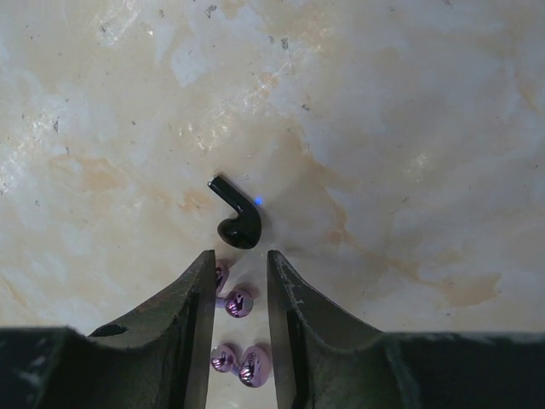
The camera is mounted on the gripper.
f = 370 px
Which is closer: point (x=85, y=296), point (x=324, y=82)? Point (x=324, y=82)
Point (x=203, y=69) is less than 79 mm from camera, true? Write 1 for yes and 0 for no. 0
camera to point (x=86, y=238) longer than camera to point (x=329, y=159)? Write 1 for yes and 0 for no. 1
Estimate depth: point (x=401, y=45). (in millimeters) 117 mm
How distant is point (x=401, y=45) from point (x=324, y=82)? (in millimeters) 26 mm
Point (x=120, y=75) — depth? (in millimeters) 142 mm
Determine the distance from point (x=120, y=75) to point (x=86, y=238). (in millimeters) 85 mm
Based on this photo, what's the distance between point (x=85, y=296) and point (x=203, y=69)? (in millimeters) 142 mm
